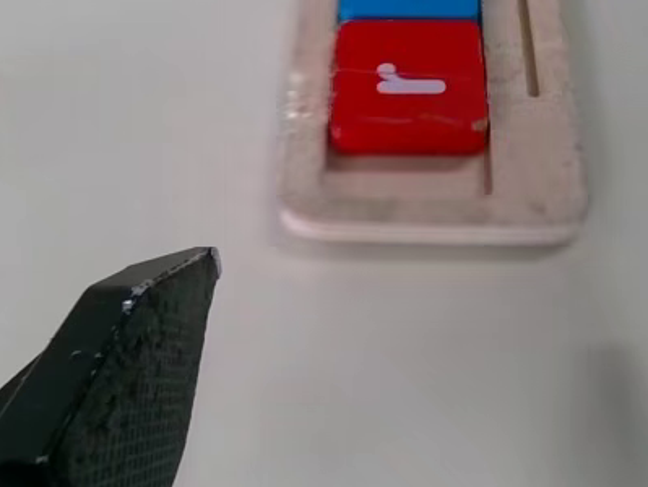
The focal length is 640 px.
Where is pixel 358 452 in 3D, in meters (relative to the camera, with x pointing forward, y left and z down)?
(0.102, -0.006, 0.033)

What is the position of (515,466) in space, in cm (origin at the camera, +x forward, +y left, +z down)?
(10.2, -3.1, 3.6)

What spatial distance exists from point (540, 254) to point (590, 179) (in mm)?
21

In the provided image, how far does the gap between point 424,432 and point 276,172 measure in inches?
2.25

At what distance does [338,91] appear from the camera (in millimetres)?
131

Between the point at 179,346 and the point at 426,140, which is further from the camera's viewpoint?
the point at 426,140

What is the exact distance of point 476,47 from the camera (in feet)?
0.441

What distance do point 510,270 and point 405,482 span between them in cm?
4.3

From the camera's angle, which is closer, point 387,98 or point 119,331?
point 119,331

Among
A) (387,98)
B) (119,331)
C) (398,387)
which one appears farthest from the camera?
(387,98)

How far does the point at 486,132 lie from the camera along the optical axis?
0.418 feet

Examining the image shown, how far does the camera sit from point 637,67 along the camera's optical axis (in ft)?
0.452

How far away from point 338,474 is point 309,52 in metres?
0.088

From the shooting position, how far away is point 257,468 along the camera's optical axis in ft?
0.322

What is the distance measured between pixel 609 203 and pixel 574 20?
51 mm

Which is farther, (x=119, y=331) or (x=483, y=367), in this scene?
(x=483, y=367)

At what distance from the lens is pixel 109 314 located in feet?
0.238

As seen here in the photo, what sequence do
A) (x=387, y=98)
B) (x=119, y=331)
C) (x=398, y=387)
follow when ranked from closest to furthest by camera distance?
1. (x=119, y=331)
2. (x=398, y=387)
3. (x=387, y=98)

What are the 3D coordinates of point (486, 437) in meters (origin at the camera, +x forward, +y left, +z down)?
(0.104, -0.027, 0.032)

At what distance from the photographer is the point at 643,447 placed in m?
0.100

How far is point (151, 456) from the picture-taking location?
0.253 feet

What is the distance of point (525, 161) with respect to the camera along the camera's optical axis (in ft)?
0.403
